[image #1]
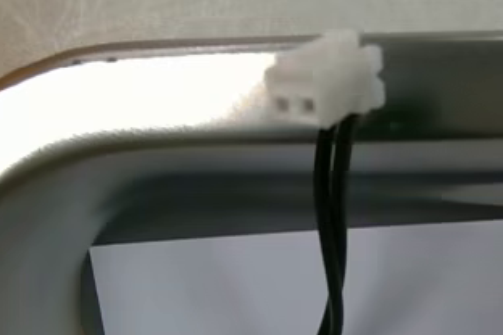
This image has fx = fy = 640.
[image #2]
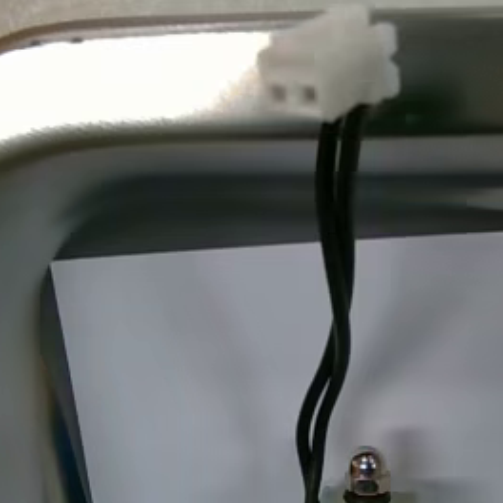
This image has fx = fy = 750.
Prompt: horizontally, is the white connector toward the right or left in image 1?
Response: Right.

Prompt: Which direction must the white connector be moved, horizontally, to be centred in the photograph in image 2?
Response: Left.

